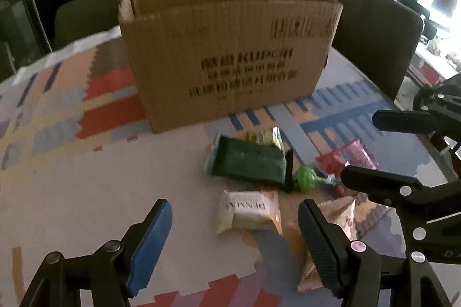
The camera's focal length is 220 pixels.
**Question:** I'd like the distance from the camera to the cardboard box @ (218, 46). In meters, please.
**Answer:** 0.195m

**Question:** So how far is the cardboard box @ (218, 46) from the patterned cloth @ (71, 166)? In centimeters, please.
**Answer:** 23.4cm

